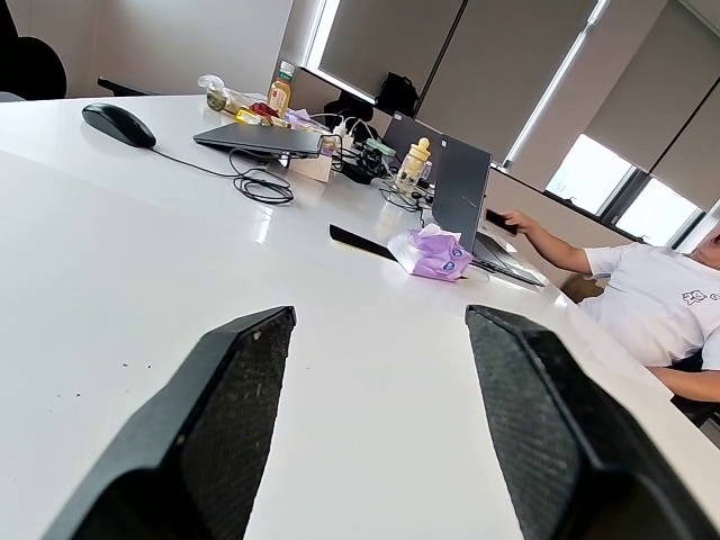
the spot at pixel (10, 126) depth (centimetres) = 40.2
the mouse at (118, 125) range from camera (centimetres) = 50.8
range to the purple tissue pack at (434, 253) (centimetres) = 58.0
camera range to the spot at pixel (21, 276) (centimetres) = 23.7
